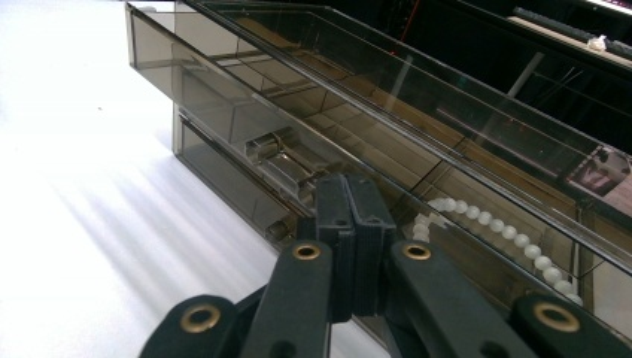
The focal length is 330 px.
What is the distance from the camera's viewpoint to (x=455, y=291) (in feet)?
0.19

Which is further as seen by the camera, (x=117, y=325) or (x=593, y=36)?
(x=593, y=36)

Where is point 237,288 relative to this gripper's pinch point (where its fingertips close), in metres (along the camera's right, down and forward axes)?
(-0.049, 0.051, 0.056)

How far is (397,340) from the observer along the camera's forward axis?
70 millimetres

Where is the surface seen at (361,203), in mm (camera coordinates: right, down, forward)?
(12, 7, 85)

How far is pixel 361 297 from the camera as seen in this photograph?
0.08m

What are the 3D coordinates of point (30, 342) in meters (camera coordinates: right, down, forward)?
(-0.113, 0.065, 0.128)

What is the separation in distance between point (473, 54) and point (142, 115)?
160.2cm

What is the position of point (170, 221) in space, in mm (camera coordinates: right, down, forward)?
(-85, 25, 189)

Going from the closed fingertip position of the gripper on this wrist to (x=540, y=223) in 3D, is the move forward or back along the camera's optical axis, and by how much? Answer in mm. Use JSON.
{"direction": "back", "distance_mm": 31}

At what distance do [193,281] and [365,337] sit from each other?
9.4 centimetres

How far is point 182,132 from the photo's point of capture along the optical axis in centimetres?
21.3

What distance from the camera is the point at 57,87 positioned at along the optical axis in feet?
0.83

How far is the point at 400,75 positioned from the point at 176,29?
0.15 metres

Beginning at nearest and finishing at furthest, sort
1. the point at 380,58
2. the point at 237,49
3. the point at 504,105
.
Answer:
1. the point at 237,49
2. the point at 504,105
3. the point at 380,58

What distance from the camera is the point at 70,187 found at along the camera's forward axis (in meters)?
0.19

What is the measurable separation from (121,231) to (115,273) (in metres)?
0.03

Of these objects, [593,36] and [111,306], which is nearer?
[111,306]

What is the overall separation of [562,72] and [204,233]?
5.774 feet

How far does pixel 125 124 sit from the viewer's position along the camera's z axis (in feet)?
0.80

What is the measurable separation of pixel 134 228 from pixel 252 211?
6.5 centimetres

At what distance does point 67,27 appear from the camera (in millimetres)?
333

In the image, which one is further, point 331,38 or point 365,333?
point 331,38

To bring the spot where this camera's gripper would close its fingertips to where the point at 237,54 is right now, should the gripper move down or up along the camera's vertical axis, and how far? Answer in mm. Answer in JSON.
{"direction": "up", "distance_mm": 66}

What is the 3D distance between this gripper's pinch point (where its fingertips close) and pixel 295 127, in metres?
0.04

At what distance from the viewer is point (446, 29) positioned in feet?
5.19

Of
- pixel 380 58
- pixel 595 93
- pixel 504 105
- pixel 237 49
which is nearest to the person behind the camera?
pixel 237 49
